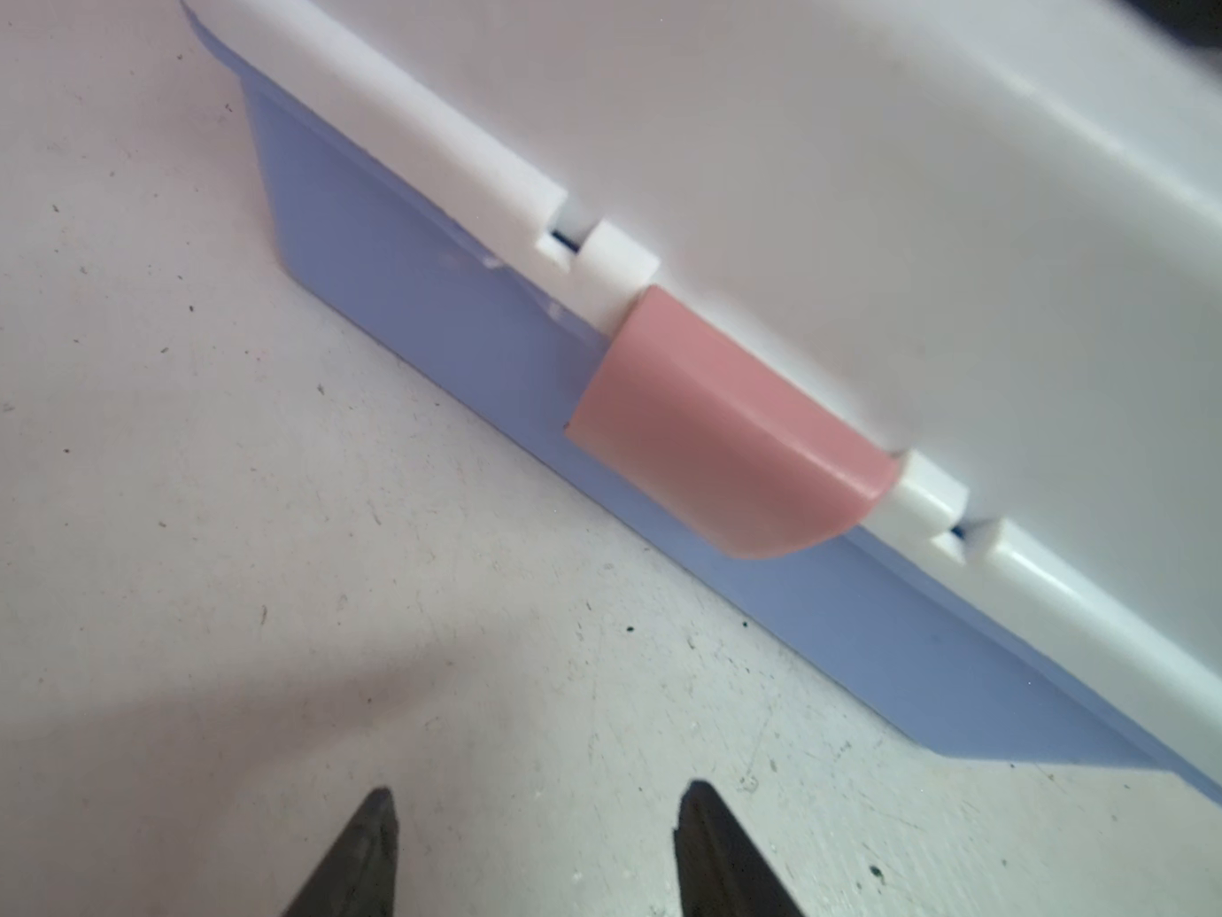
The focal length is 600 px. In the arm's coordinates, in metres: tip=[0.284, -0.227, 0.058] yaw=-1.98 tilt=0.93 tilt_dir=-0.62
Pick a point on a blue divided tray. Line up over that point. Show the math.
Blue divided tray: at (962, 686)
Where the gripper would land: (472, 817)
Offset right in the picture: about 0.101 m
Offset up in the picture: about 0.024 m
Picture right, in the arm's axes = (cos(yaw), sin(yaw)) = (cos(-1.98), sin(-1.98)) = (-0.398, -0.917)
Picture up, in the arm's axes = (-sin(yaw), cos(yaw)) = (0.917, -0.398)
Move = offset right * picture right + offset up * picture up = 0.101 * (-0.398, -0.917) + 0.024 * (0.917, -0.398) = (-0.018, -0.102) m
Target = tip + move = (0.284, -0.227) + (-0.018, -0.102) = (0.266, -0.329) m
Length of the move = sqrt((-0.018)^2 + (-0.102)^2) = 0.104 m
Lined up to begin with (within 0.02 m)? 0.104 >= 0.02, so no
